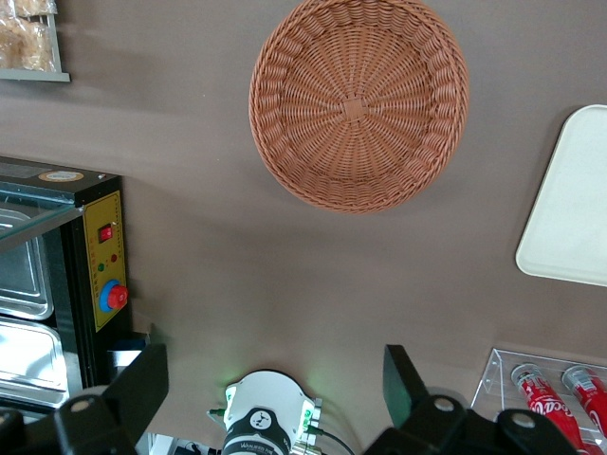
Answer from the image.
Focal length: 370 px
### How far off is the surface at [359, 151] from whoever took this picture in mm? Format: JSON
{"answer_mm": 554}

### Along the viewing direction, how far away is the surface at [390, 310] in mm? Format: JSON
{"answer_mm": 664}

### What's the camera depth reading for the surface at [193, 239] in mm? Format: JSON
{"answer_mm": 662}

